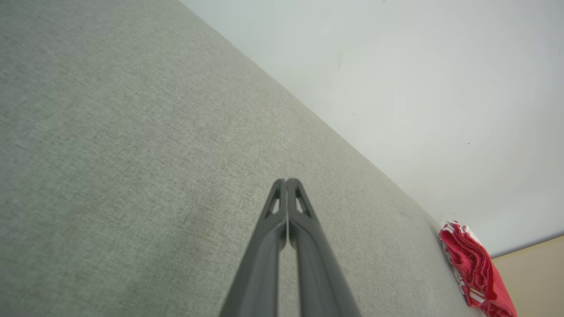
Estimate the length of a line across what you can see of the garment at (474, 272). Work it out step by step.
True span ≈ 6.9 cm
Edges: (457, 280), (493, 264)
Apparent span = √((493 - 457)² + (280 - 264)²) = 39 px
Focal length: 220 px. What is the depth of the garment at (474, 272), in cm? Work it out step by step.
Distance from the camera = focal length × true span / apparent span = 220 × 6.9 / 39 = 38.9 cm
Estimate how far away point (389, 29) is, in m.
0.528
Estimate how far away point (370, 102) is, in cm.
65.7
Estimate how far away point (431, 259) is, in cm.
35.1
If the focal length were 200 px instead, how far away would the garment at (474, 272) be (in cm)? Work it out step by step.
Distance from the camera = focal length × true span / apparent span = 200 × 6.9 / 39 = 35.4 cm
